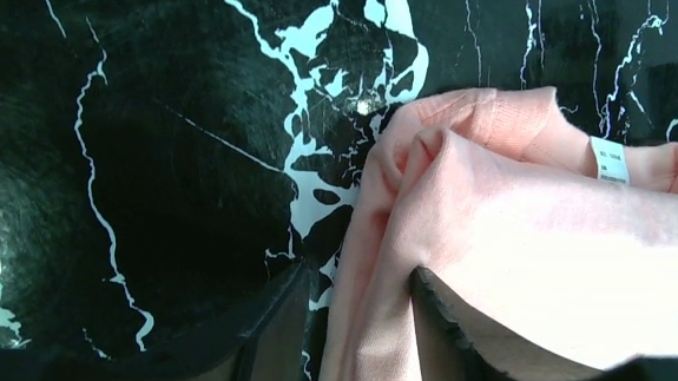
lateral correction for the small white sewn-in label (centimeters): right 11.5
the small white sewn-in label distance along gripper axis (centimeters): 7.5
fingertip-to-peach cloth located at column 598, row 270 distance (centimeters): 10.3
